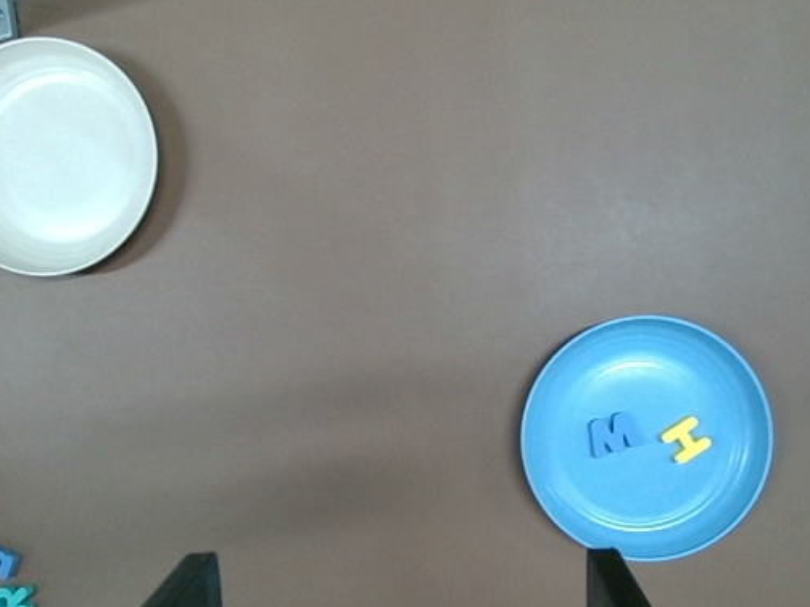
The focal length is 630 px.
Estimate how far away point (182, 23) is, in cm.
52.7
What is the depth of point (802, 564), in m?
0.513
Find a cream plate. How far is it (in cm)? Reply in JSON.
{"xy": [44, 137], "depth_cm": 53.4}
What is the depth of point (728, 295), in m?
0.508
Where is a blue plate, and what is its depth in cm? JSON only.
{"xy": [648, 417], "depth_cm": 51.1}
